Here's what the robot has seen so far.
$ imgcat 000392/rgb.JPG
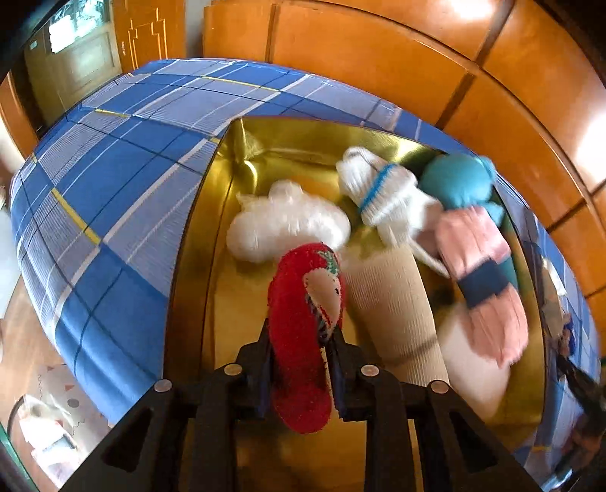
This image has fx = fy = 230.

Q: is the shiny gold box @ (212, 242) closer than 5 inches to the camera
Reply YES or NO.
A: NO.
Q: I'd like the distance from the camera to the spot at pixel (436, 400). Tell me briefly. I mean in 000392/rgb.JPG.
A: Close to 2 inches.
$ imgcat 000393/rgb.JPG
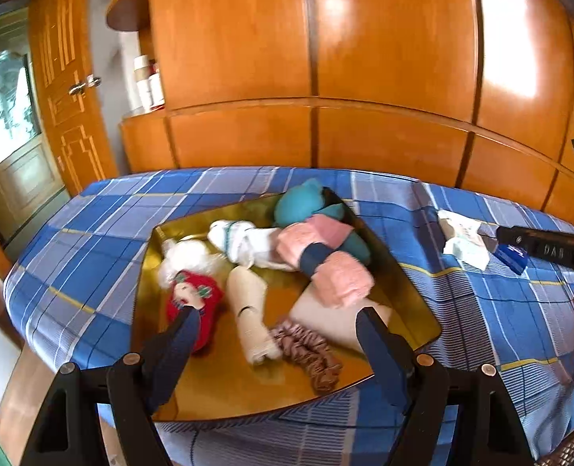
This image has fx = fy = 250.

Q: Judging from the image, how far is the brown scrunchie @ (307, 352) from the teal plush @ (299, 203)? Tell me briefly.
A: Approximately 8 inches.
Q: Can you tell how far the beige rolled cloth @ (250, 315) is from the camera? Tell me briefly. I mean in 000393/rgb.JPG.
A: Around 9 inches.
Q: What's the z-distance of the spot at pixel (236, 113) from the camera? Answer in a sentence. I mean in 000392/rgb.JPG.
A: The depth is 10 inches.
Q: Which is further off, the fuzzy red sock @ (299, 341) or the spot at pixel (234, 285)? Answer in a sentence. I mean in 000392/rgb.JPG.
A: The spot at pixel (234, 285) lies farther out.
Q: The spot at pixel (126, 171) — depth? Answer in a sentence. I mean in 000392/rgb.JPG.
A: It's roughly 7 inches from the lens.
